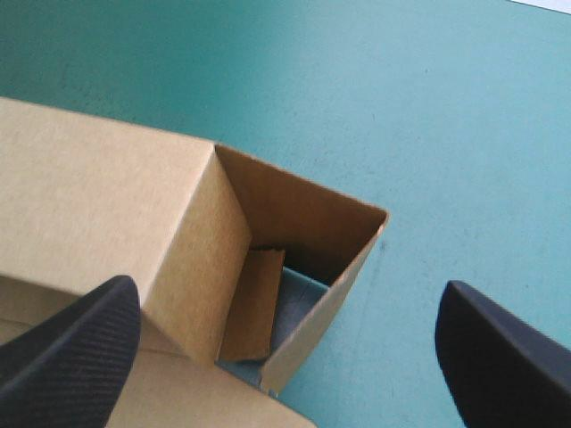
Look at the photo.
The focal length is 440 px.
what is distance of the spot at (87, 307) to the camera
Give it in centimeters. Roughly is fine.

10 centimeters.

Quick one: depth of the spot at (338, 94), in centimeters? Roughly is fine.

49 centimeters.

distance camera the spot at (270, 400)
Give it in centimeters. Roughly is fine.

36 centimeters.

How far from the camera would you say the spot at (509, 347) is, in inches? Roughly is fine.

3 inches.

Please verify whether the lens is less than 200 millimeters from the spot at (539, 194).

No.

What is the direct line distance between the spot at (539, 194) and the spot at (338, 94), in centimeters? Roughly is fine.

23 centimeters.

